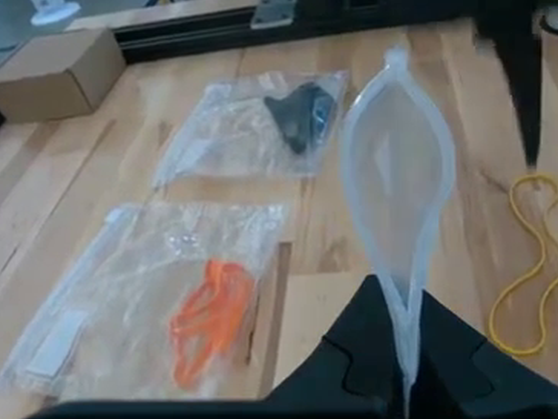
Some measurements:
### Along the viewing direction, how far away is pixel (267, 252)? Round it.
approx. 0.35 metres

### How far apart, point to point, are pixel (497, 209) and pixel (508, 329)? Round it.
approx. 0.10 metres

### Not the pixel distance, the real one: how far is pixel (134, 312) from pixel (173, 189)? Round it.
approx. 0.12 metres

